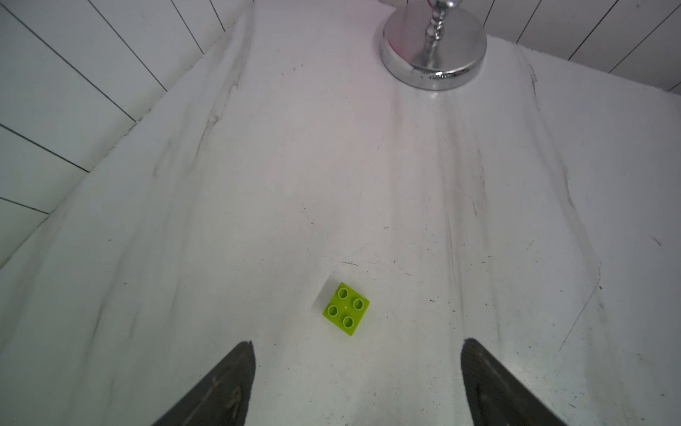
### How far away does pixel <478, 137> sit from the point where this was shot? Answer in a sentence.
The distance between the camera and pixel <478, 137> comes out to 29.2 cm.

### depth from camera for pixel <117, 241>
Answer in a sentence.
Seen from the camera, pixel <117, 241> lies at a depth of 24.5 cm.

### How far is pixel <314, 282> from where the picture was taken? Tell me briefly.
From the lens, pixel <314, 282> is about 23.1 cm away.

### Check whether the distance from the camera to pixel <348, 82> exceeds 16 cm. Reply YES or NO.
YES

